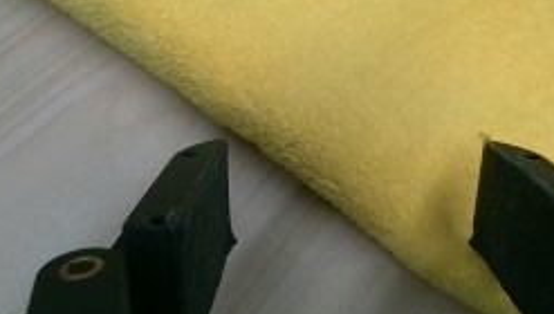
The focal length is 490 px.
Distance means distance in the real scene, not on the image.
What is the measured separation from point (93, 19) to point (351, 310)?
0.316ft

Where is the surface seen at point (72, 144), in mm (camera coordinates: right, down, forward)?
(-53, -3, 131)

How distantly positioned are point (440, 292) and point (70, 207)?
91 millimetres

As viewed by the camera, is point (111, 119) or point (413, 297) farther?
point (111, 119)

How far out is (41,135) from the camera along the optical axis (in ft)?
0.434

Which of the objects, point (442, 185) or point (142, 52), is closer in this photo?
point (442, 185)

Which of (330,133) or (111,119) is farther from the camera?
(111,119)

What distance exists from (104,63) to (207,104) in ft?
0.153

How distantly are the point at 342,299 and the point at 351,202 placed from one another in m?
0.029

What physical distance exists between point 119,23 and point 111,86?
0.077 ft

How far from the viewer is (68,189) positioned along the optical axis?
12.6 cm

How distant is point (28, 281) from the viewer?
11.7cm

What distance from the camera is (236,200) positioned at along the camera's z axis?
12.4 centimetres

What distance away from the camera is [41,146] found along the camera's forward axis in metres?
0.131

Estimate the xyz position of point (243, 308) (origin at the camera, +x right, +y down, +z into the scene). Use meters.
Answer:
(-0.008, 0.035, 0.114)

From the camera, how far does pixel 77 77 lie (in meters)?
0.139

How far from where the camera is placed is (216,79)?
10.9 cm

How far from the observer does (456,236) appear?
93 mm

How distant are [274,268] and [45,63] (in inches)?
3.43

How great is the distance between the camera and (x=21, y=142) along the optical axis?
13.1 cm

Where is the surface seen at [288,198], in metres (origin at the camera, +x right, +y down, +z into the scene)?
(0.003, 0.010, 0.124)
